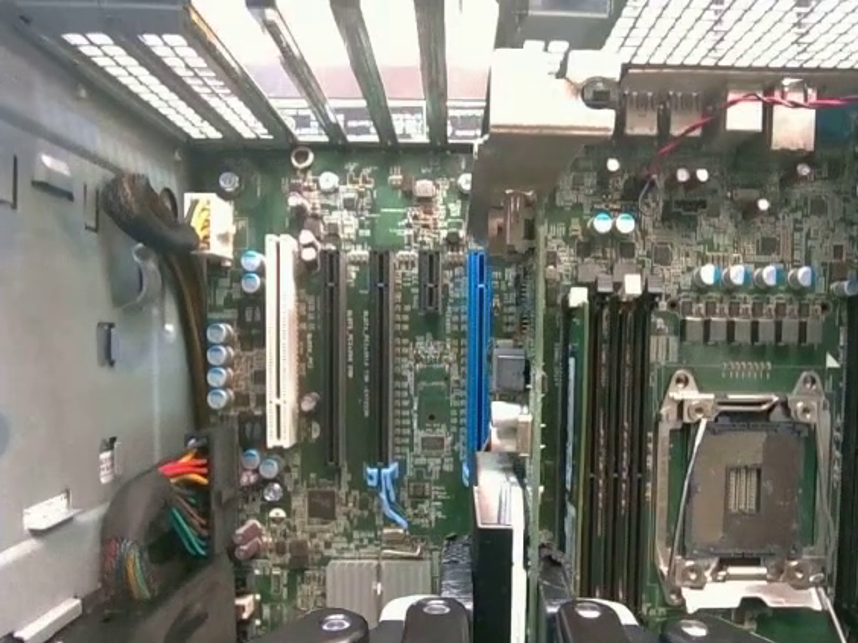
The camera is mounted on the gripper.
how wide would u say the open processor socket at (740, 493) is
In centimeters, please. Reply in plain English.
For the open processor socket at (740, 493), the width is 7.5 centimeters.
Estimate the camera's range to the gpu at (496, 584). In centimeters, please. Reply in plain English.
The depth of the gpu at (496, 584) is 11.9 centimeters.
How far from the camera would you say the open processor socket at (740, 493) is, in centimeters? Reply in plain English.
The open processor socket at (740, 493) has a depth from the camera of 25.8 centimeters.
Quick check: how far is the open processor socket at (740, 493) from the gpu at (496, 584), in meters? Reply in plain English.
The distance of the open processor socket at (740, 493) from the gpu at (496, 584) is about 0.180 meters.
